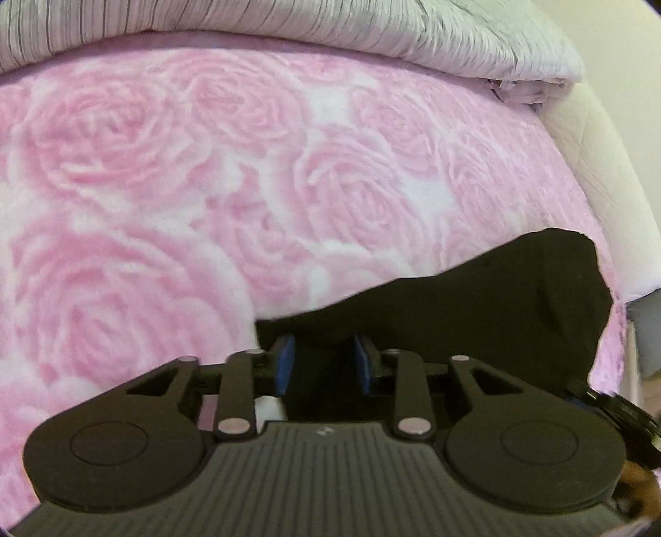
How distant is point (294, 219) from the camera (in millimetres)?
201

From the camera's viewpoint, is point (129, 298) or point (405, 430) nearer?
point (405, 430)

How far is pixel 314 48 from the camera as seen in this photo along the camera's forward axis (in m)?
0.27

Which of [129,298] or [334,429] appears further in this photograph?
[129,298]

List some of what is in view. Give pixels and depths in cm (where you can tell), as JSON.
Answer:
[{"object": "black garment", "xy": [474, 298]}, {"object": "pink rose-patterned blanket", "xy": [165, 206], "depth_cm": 16.0}, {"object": "striped pale quilt", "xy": [288, 24], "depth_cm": 22.1}]

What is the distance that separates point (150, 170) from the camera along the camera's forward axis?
0.525ft

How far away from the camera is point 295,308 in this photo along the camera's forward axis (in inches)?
7.19

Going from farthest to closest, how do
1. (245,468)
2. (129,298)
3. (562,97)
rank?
(562,97), (129,298), (245,468)

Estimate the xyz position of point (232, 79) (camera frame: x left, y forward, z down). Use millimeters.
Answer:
(78, 207, -158)

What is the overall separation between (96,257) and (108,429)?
12.0 cm

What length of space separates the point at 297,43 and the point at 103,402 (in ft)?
1.12

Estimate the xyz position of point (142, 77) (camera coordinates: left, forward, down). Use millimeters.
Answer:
(141, 165, -148)

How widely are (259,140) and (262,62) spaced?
0.10 meters

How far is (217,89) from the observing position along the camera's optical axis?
197 mm

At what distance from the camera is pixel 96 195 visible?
0.455ft

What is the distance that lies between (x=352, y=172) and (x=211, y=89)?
0.13 metres

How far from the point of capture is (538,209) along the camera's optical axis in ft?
1.31

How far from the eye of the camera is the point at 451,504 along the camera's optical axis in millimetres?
40
